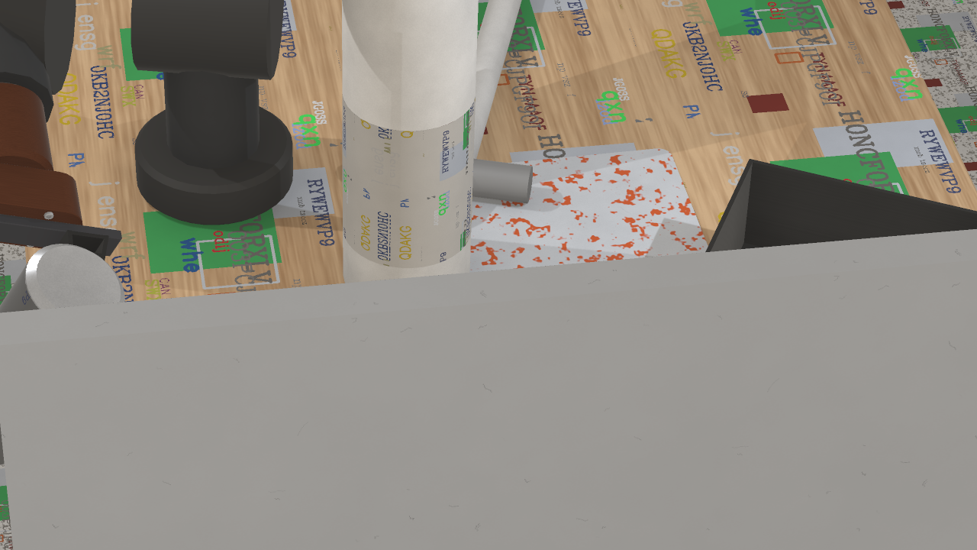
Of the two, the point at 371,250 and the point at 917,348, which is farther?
the point at 371,250

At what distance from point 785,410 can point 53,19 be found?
1.791 feet

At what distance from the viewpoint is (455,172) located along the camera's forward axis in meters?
1.964

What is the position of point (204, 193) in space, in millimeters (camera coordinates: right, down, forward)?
(-198, -57, 2071)

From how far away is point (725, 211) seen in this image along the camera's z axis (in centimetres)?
200.1

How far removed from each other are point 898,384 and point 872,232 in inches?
30.67

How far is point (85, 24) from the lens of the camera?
7.475 feet

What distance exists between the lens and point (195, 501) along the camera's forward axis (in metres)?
1.250

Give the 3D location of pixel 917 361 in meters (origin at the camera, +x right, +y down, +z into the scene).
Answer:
(0.183, 0.037, 1.269)

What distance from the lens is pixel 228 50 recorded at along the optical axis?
6.586ft

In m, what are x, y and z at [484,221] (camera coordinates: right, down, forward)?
(-0.003, -0.038, 2.105)

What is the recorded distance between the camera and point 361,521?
1274 mm

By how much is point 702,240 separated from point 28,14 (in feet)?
2.106

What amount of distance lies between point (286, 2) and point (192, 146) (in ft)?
0.875

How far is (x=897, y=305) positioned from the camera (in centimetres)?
124.6

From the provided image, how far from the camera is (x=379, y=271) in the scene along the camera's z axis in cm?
200.6

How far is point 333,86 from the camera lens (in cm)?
222.6

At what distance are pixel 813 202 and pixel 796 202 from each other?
0.039 ft

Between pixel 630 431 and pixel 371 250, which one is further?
pixel 371 250

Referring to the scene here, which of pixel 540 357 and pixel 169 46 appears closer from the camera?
pixel 540 357

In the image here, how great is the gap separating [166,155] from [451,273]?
232 millimetres
